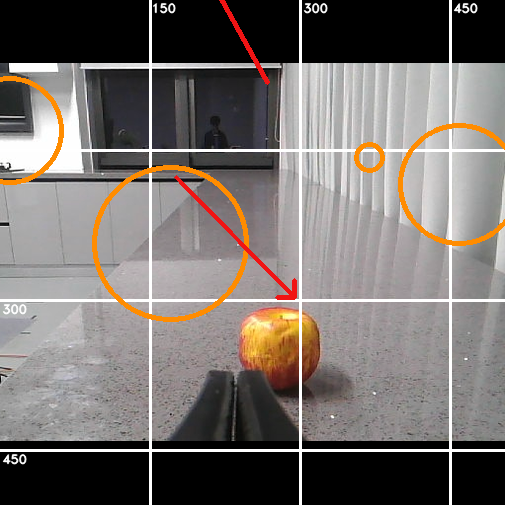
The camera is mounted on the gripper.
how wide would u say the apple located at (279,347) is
2.7in
